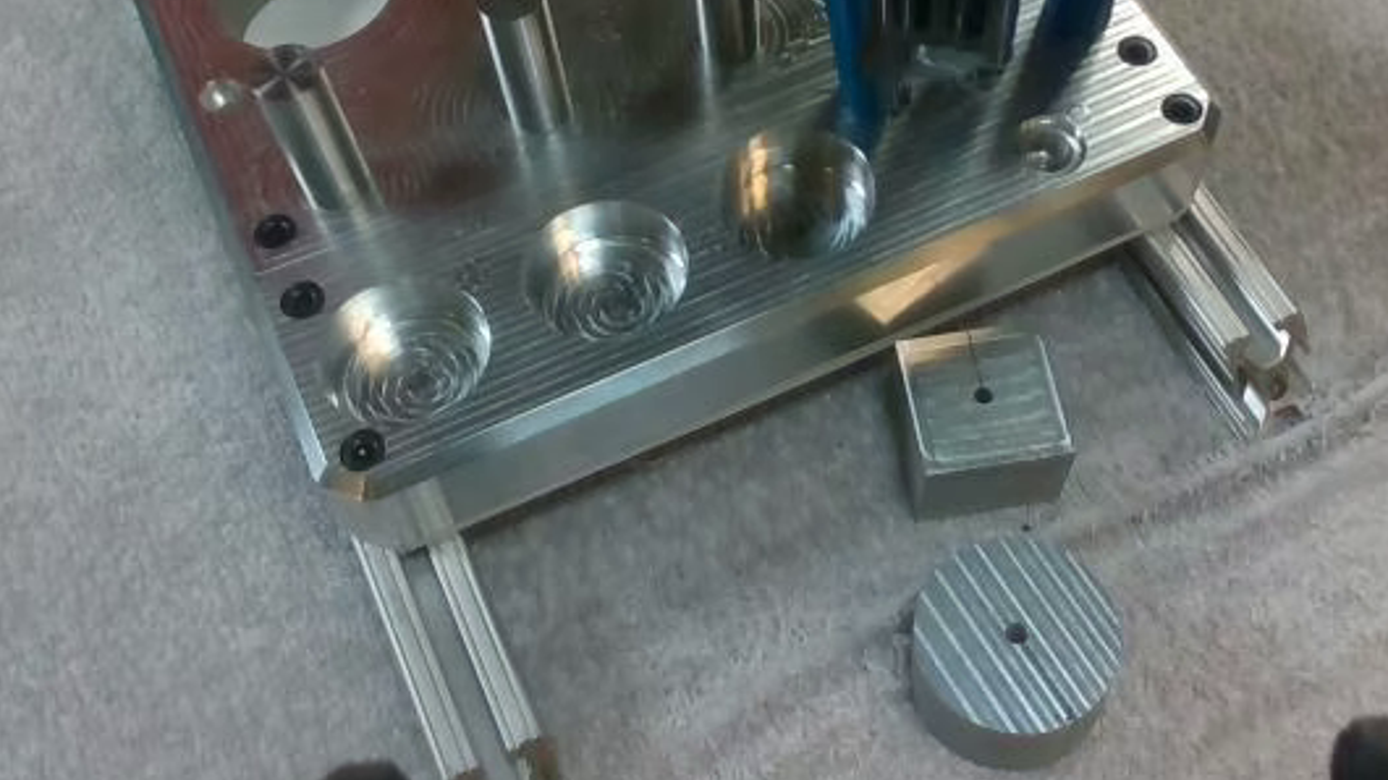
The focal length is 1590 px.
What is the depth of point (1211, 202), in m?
0.44
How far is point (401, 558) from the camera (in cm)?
39.5
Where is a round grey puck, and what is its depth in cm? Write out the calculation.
Pixel: (1017, 650)
Edges: (1016, 540), (1016, 768)
Apparent size = 768 - 540 = 228 px
Actual size ≈ 5.4 cm
Distance = focal length * actual size / apparent size = 1590 * 5.4 / 228 = 37.7 cm
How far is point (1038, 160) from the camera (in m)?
0.41
